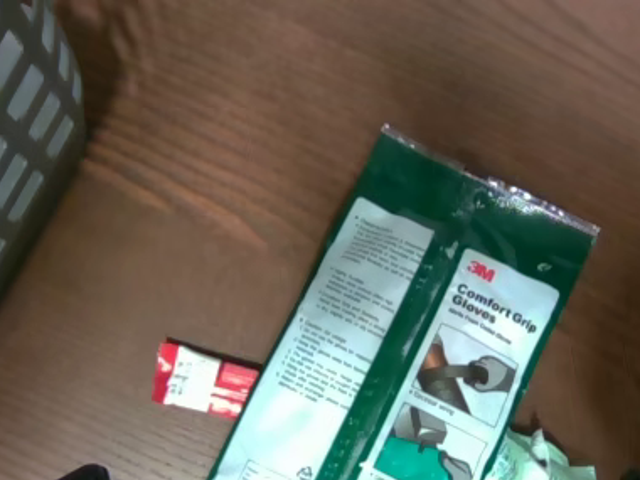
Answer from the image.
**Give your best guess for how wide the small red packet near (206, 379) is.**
3.2 cm

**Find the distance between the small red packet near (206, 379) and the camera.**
30.4 cm

